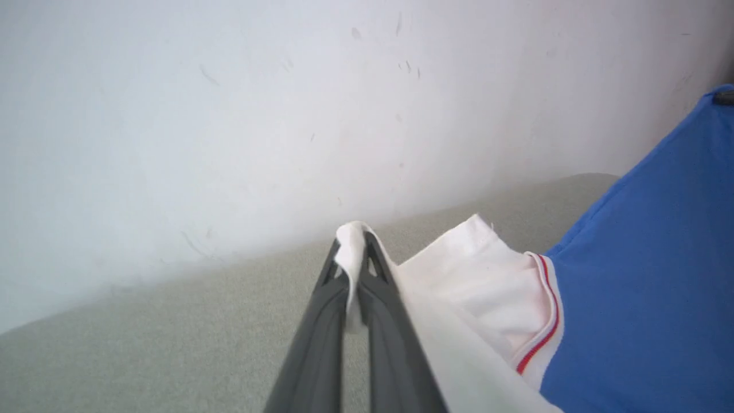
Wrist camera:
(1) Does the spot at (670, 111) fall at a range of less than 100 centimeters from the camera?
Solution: Yep.
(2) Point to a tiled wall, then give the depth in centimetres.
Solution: Not found.
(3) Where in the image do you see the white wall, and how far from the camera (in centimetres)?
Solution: (229, 115), 38.2 centimeters
